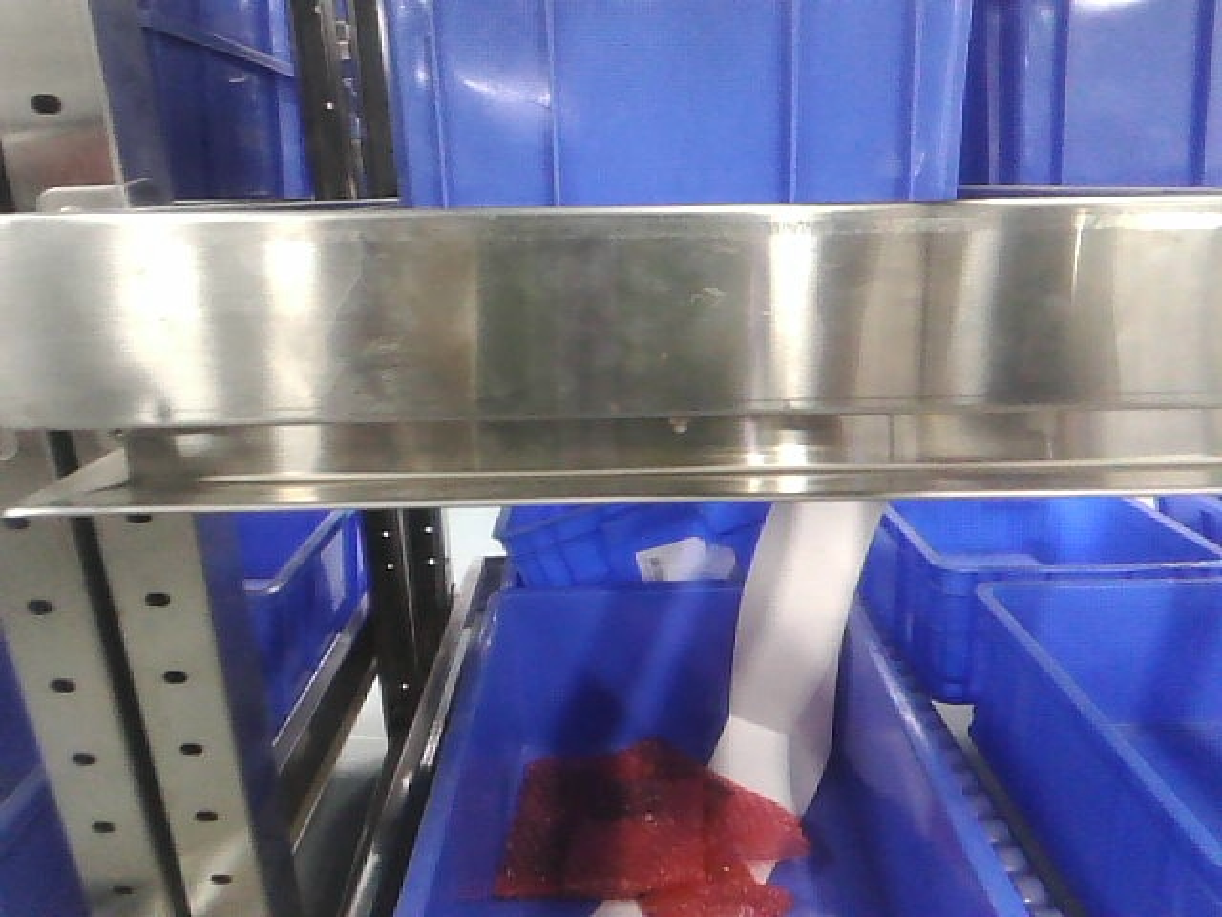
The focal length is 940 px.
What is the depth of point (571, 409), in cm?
31.3
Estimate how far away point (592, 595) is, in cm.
97.2
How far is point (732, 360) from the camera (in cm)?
30.8
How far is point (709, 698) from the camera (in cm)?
93.8
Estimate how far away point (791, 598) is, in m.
0.888
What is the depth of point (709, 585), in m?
0.971
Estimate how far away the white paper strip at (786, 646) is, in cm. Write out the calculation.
Endpoints: (733, 632), (838, 659)
Real size ≈ 10.4 cm
Size in the image = √((838 − 733)² + (659 − 632)²) = 108 px
Distance = focal length × real size / size in the image = 940 × 10.4 / 108 = 90.5 cm
